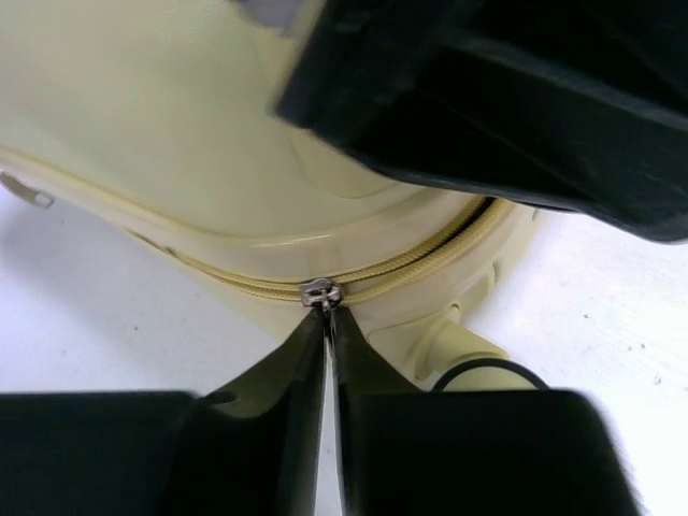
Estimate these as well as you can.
**Question:** How far from the camera would you say the spot at (130, 115) is (inches)? Leave out the unit.
**Answer:** 4.6

**Question:** Depth-wise, the spot at (130, 282) or the spot at (366, 366): which comes first?
**Answer:** spot at (366, 366)

**Question:** dist the spot at (229, 158) to the spot at (526, 280) (inches)? Leave out the unit.
**Answer:** 7.9

**Question:** Could you estimate how far the spot at (182, 24) is from the camera (inches)? Leave out the unit.
**Answer:** 3.8

**Question:** How far away from the viewer does the spot at (229, 158) sit (inches)? Leave out the unit.
**Answer:** 4.6

**Question:** What's the additional depth of the spot at (526, 280) compared with the spot at (573, 163) (inches)? Leave out the unit.
**Answer:** 7.2

